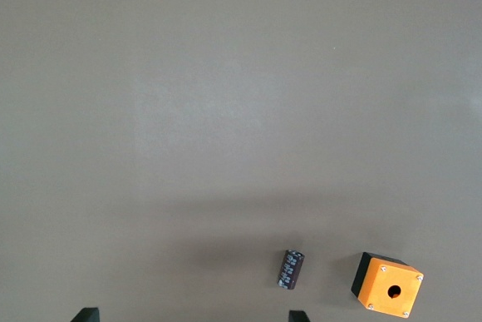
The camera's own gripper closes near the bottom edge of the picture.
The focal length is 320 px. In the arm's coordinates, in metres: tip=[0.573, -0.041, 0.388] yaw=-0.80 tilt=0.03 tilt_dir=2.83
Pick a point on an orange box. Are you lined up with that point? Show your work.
Orange box: at (386, 283)
Going straight down, the gripper lands at: (216, 205)
Gap right in the picture: about 0.268 m
Gap up in the picture: about -0.115 m
Picture right, in the arm's axes = (cos(yaw), sin(yaw)) = (cos(-0.80), sin(-0.80)) = (0.697, -0.717)
Picture up, in the arm's axes = (-sin(yaw), cos(yaw)) = (0.717, 0.697)
Move = gap right * picture right + gap up * picture up = 0.268 * (0.697, -0.717) + (-0.115) * (0.717, 0.697) = (0.104, -0.272) m
Goal = tip + move = (0.573, -0.041) + (0.104, -0.272) = (0.677, -0.313) m
Distance to move = sqrt(0.104^2 + (-0.272)^2) = 0.291 m
Lined up (within 0.02 m)? 0.291 >= 0.02, so no
